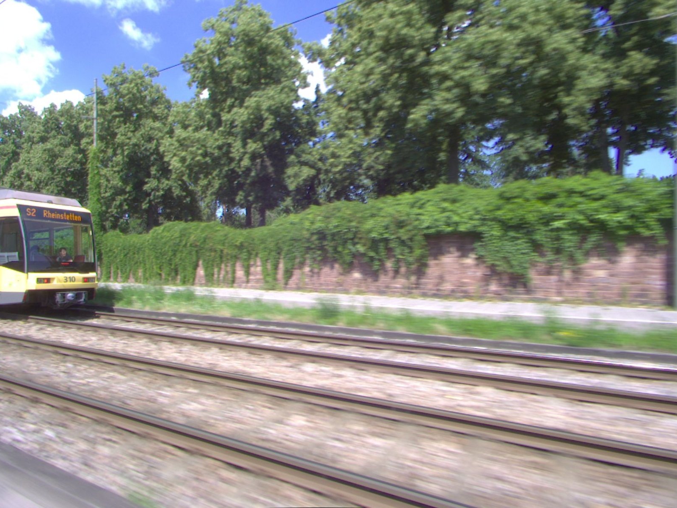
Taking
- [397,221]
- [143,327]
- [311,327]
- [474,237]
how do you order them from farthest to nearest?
[397,221] > [474,237] > [143,327] > [311,327]

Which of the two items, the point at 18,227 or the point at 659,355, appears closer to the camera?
the point at 659,355

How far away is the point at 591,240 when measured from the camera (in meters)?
11.3

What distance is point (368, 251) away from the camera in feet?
47.3

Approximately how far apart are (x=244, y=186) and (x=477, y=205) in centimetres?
1384

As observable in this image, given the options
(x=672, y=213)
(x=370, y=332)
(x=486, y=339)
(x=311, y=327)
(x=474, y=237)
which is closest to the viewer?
(x=486, y=339)

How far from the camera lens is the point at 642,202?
10747 millimetres

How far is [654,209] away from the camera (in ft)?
34.8

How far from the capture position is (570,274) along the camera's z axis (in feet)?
38.3

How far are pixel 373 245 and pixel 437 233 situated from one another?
7.46 feet

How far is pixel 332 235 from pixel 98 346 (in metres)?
9.41

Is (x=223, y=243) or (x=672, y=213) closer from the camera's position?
(x=672, y=213)

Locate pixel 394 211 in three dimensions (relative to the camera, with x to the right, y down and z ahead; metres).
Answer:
(1.88, -1.36, 14.12)

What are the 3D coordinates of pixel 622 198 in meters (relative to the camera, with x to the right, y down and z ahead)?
(7.07, -1.33, 10.81)

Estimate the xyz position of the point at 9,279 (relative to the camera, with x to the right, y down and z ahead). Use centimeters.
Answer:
(-851, 63, 1029)

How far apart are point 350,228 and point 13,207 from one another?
32.5ft

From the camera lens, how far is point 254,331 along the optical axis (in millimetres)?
8835

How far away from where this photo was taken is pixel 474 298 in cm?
1272

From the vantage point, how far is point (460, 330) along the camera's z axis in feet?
25.8

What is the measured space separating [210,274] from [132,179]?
14.2 metres

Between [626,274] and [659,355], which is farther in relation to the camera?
[626,274]

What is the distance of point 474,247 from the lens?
1264 centimetres

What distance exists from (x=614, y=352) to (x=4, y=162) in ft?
179
